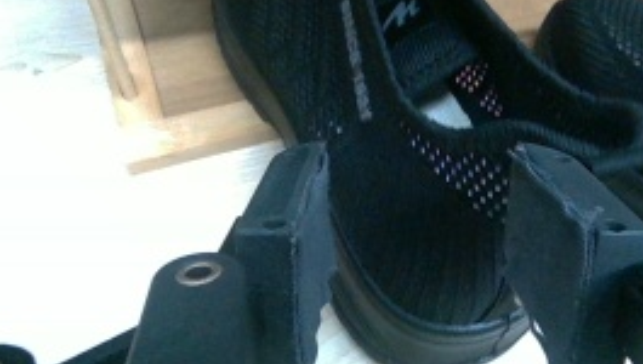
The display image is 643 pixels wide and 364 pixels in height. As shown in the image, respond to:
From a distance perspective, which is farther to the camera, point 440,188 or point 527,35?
point 527,35

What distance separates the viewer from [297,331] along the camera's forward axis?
8.0 centimetres

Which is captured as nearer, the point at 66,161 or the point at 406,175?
the point at 406,175

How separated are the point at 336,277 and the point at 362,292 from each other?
18 millimetres

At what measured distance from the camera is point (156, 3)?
0.302 meters

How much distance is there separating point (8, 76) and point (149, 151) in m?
0.093

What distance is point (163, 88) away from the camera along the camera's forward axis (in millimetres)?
266

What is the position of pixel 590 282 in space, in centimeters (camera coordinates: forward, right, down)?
(7.3, 3.9, 1.5)

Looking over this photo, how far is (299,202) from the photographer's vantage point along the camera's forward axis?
85 mm

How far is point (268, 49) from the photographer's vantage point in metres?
0.223

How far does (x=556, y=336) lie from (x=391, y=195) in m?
0.092

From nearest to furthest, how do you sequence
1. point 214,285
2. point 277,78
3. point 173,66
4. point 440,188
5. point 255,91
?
1. point 214,285
2. point 440,188
3. point 277,78
4. point 255,91
5. point 173,66

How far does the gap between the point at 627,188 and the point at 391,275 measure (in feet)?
0.451

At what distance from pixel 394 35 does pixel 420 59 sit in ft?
0.051

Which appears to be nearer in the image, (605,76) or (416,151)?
(416,151)

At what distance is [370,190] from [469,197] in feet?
0.134

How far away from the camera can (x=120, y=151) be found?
0.822 feet

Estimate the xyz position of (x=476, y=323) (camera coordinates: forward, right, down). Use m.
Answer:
(0.165, 0.050, 0.045)

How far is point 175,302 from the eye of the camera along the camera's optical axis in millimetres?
69

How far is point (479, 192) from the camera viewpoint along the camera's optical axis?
0.142m

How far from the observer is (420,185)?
16.1 centimetres

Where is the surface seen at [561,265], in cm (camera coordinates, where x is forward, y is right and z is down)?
(8.0, 3.8, 1.3)

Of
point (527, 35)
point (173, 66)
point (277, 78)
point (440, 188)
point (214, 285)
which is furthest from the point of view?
point (527, 35)
